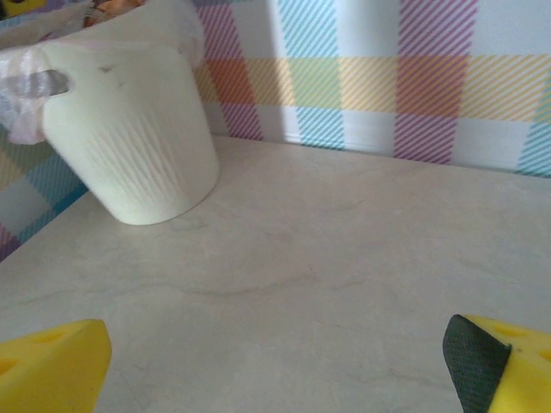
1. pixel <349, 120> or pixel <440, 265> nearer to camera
Pixel <440, 265>.
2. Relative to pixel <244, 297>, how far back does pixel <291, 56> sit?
About 5 inches.
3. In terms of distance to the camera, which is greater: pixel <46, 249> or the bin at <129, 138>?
Pixel <46, 249>.
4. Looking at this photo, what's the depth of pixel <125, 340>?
About 17 inches.
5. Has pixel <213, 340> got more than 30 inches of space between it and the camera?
No.
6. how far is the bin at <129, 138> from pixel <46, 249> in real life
About 12 inches.
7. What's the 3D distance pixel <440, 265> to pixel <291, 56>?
About 15 inches.
